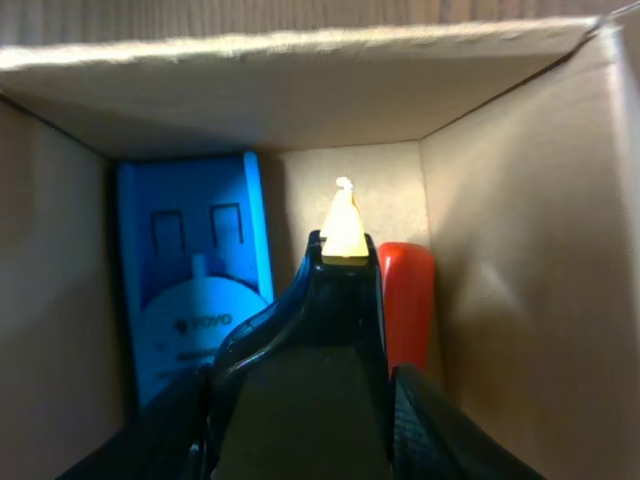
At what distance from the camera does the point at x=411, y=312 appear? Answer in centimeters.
15.3 cm.
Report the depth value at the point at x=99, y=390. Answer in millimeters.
130 mm.
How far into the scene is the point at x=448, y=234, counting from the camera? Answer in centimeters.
17.9 cm.
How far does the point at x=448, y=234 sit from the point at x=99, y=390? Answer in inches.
5.5 in.
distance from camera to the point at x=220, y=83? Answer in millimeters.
94 mm.
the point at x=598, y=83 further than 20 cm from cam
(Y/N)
N.
